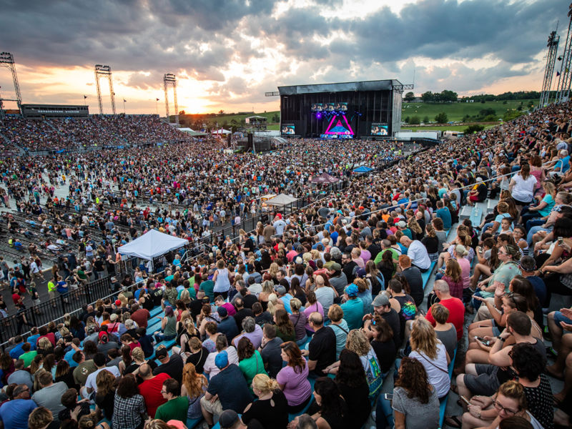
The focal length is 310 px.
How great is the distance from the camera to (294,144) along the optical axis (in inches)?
2115

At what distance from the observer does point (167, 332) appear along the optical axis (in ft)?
21.3

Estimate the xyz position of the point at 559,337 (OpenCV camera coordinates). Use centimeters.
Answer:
(302, 135, 345)

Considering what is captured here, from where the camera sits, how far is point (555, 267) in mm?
3926

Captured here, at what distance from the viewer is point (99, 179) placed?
1190 inches

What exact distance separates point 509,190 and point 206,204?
1867cm

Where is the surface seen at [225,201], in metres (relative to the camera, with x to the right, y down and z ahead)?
(-4.35, -0.90, 22.50)

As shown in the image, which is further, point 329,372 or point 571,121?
point 571,121

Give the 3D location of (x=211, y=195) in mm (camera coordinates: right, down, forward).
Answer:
(-5535, -1417, 23391)

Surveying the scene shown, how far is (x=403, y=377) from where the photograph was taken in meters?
2.79

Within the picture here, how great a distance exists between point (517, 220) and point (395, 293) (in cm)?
439

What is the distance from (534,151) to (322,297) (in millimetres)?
10353

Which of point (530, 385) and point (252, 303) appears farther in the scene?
point (252, 303)

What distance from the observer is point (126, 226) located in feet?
64.8

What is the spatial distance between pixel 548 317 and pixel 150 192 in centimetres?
2604

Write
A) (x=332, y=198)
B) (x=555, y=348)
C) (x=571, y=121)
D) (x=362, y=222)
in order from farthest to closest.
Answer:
(x=332, y=198) → (x=571, y=121) → (x=362, y=222) → (x=555, y=348)

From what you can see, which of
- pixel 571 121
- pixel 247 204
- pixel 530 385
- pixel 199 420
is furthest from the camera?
pixel 247 204

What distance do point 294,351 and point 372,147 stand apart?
43603 millimetres

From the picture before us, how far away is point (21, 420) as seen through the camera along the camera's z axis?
4258mm

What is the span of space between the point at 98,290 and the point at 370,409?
11.8 m

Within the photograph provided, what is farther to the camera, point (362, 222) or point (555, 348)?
point (362, 222)

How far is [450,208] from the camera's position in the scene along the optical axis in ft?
29.4

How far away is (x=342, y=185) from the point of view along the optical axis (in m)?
25.5
